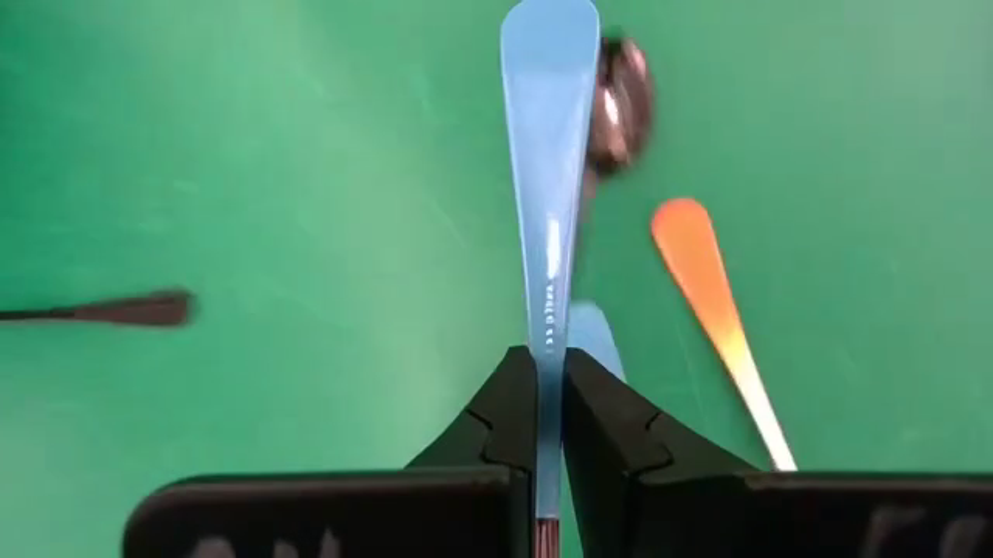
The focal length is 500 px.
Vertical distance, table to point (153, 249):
0.0 centimeters
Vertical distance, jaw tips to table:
8.1 centimeters
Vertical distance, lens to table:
19.3 centimeters
